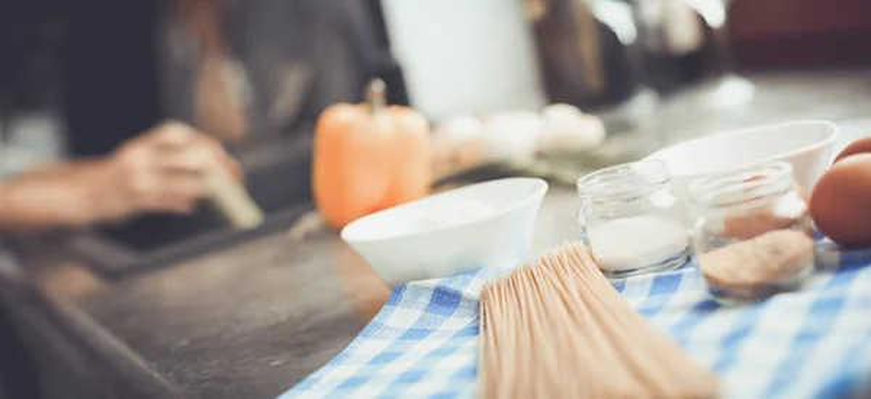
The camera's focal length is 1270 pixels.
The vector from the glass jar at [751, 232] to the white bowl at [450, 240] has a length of 19.2 cm.
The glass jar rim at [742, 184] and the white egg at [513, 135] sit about 49.4 cm from each other.
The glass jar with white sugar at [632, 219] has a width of 6.2 cm.
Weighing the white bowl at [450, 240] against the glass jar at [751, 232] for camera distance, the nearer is the glass jar.
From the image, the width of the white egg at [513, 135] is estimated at 4.3 cm.
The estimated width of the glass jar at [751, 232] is 5.7 cm.
